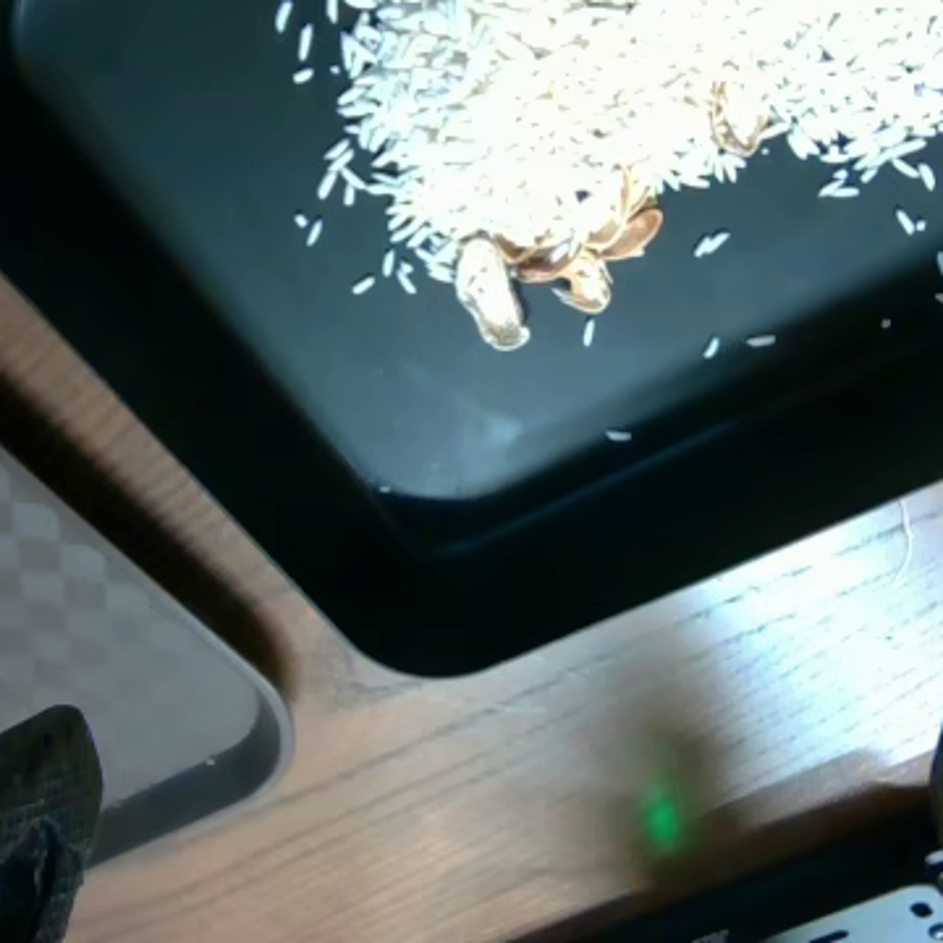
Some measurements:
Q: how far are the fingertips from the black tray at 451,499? Close to 0.143 meters.
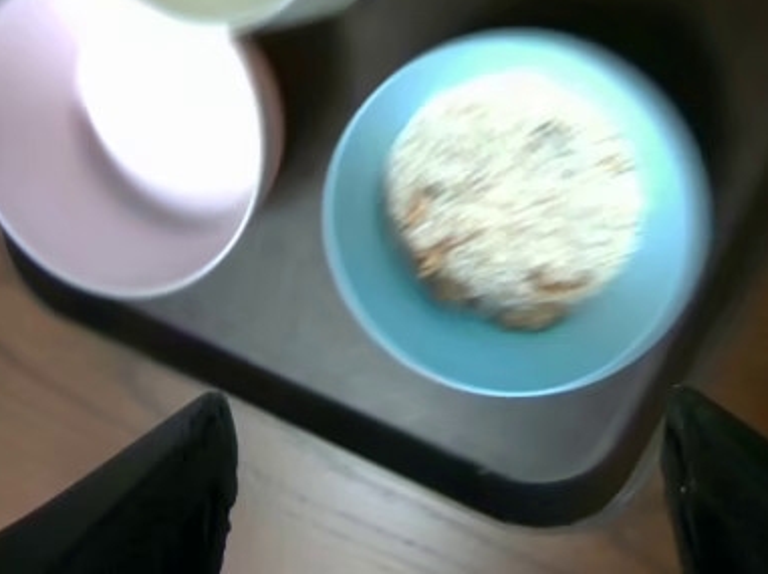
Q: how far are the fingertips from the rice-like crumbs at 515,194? Close to 0.162 meters.
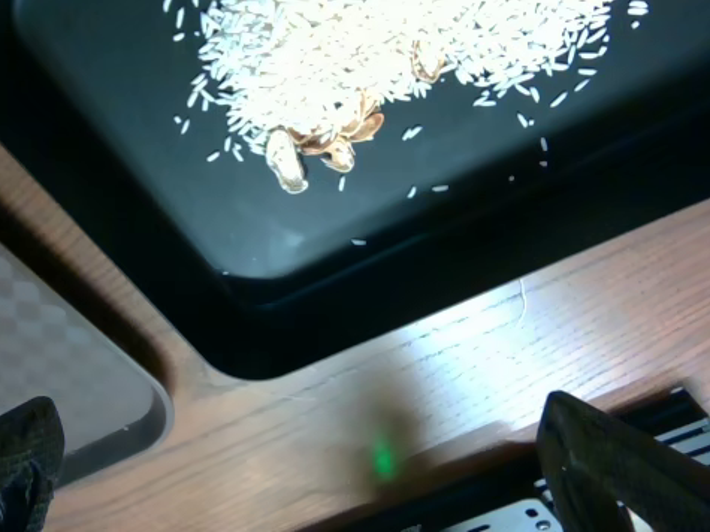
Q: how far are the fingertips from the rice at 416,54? Close to 0.144 meters.
